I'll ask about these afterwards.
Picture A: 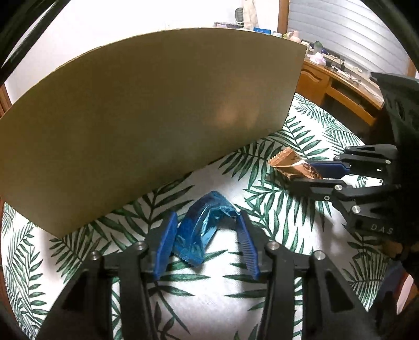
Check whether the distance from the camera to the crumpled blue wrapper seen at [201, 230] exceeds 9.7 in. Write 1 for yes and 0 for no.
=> 0
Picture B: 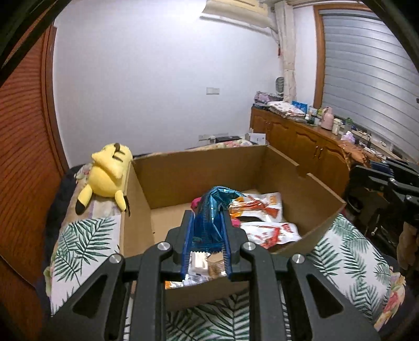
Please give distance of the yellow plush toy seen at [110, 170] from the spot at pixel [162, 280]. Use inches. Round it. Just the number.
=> 30
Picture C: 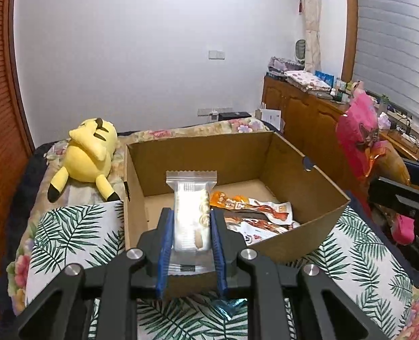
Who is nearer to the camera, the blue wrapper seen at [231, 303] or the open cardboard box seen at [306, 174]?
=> blue wrapper
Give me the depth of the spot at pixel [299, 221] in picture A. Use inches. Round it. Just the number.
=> 5
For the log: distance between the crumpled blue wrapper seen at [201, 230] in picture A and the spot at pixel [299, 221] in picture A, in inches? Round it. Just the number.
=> 3
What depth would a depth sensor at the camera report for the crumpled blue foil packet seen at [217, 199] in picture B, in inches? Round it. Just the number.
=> 5
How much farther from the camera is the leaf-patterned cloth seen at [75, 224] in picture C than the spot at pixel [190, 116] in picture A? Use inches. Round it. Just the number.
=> 8
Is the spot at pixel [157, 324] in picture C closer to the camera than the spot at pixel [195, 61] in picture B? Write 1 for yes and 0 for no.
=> 1
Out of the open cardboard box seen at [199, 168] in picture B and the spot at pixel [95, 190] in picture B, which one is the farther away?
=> spot at pixel [95, 190] in picture B
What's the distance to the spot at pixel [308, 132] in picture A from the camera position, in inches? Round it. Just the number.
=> 8
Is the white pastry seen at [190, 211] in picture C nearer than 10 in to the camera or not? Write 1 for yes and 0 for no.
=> 1
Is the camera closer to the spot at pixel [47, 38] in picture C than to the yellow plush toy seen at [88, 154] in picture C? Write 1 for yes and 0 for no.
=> 0
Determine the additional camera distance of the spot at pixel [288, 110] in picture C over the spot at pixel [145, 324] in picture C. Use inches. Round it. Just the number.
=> 65
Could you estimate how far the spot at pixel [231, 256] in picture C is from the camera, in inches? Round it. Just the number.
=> 3
